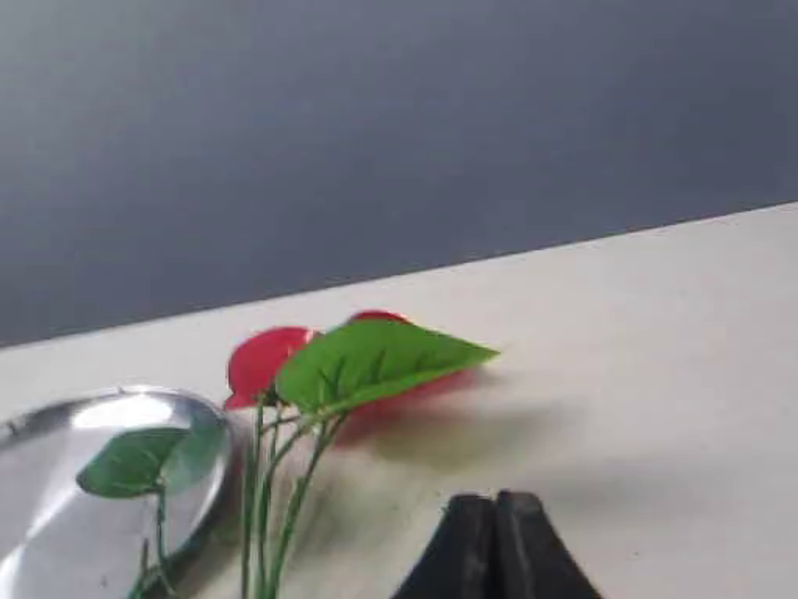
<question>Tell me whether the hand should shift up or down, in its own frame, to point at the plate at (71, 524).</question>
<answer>Down.</answer>
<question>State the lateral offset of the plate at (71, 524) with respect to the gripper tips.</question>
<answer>25.0 cm left.</answer>
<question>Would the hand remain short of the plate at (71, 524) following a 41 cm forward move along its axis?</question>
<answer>No.</answer>
